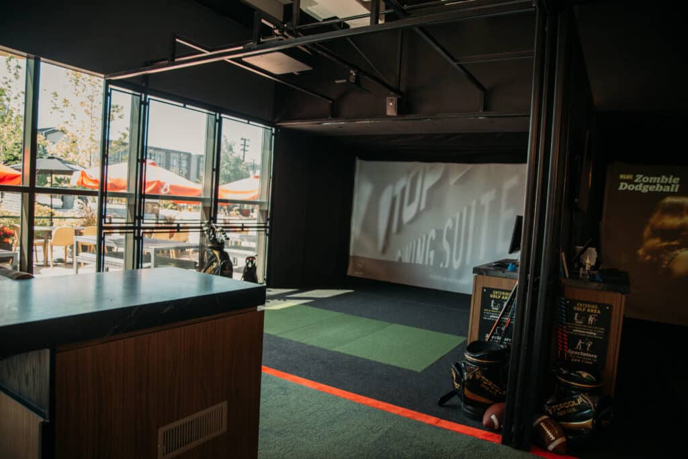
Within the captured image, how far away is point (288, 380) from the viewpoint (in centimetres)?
358

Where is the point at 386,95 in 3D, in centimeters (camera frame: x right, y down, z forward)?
(55, -171, 605)

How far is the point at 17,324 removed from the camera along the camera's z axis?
0.93 m

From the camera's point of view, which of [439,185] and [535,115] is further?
[439,185]

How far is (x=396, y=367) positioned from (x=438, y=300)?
329 cm

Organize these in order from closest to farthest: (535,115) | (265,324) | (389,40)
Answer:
(535,115)
(265,324)
(389,40)

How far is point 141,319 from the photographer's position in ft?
3.72

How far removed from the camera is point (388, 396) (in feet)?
11.2

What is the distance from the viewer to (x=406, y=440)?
277cm

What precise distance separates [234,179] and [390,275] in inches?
131

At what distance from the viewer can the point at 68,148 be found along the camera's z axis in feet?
15.1

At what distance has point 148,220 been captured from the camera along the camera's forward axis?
539 cm

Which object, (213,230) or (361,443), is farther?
(213,230)

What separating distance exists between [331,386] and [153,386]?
2515mm

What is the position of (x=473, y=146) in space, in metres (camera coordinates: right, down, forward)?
(1.90, -1.22, 6.93)

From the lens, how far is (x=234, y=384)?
1375 millimetres

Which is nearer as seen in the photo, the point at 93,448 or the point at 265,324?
the point at 93,448

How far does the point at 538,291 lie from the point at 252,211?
4879 mm

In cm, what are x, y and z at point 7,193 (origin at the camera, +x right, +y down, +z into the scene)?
(-290, -31, 408)

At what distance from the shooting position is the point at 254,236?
7.02m

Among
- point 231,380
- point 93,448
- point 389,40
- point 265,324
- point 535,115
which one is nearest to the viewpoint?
point 93,448

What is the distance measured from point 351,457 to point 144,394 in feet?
5.65

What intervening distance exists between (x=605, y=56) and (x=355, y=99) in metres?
2.92
